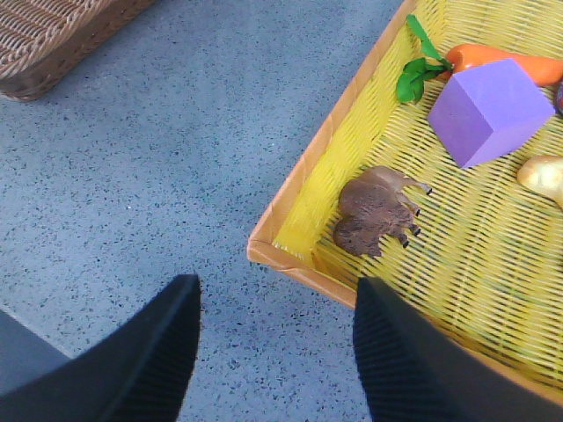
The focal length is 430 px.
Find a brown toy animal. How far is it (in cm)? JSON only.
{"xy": [376, 208], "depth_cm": 31.2}
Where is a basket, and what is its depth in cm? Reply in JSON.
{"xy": [481, 272], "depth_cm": 32.4}
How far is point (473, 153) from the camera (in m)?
0.35
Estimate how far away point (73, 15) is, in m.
0.38
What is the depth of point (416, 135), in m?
0.39
